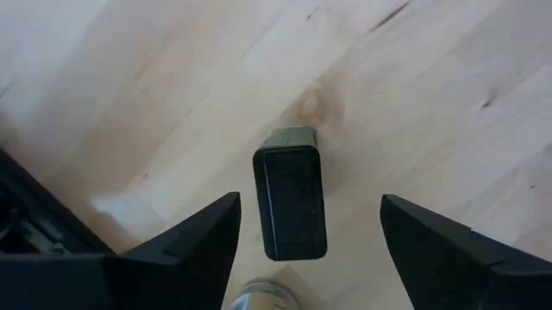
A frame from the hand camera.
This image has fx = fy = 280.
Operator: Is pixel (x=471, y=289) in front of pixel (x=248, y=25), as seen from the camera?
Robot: yes
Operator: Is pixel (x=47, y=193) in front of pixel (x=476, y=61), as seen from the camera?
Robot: no
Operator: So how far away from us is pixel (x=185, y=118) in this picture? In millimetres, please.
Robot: 211 mm
